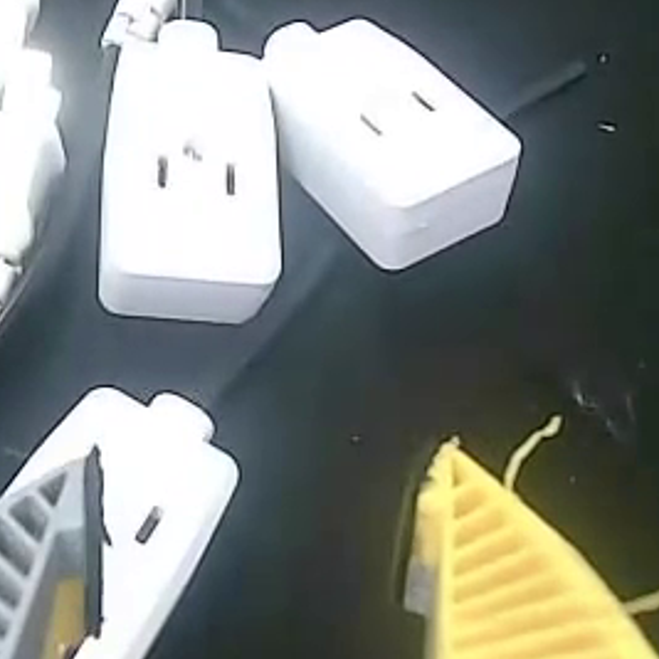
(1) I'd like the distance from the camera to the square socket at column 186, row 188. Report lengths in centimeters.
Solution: 19.7 cm
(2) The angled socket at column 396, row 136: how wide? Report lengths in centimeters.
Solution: 3.5 cm
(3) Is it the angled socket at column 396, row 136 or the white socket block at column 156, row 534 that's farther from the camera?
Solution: the angled socket
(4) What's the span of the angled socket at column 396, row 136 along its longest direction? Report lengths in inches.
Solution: 2.3 in
